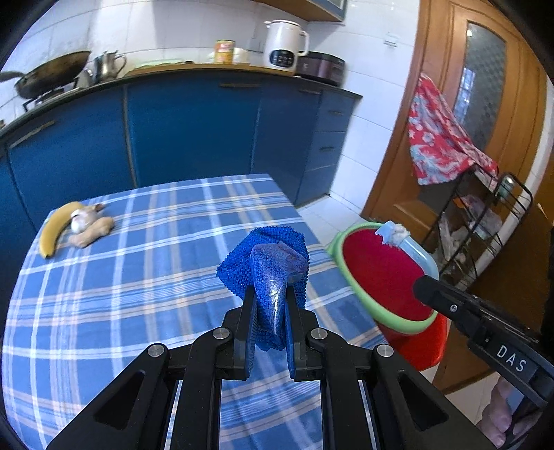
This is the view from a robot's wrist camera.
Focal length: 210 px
pixel <107, 191> camera distance (inches) = 19
distance camera to pixel <267, 148> (inches) = 34
nearest to cam (pixel <274, 245>|pixel <422, 191>) = pixel <274, 245>
pixel <146, 308> distance from lens (inches) = 8
